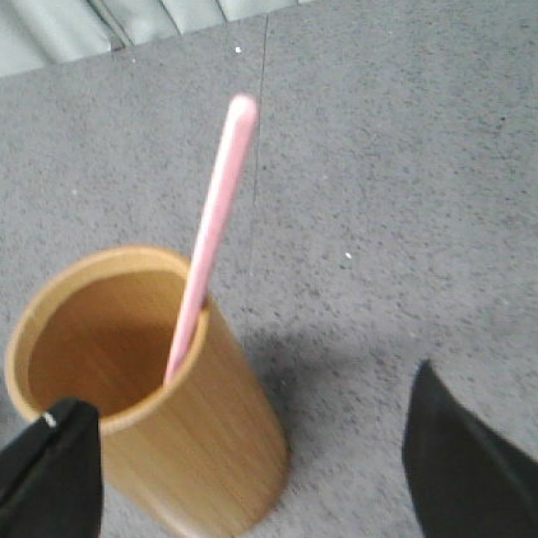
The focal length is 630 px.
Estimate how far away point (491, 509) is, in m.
0.080
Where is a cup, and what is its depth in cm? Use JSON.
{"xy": [193, 446], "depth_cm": 23.7}
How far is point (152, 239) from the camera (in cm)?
45.4
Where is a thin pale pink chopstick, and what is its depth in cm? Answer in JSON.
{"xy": [241, 119], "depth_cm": 16.3}
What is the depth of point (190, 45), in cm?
60.2
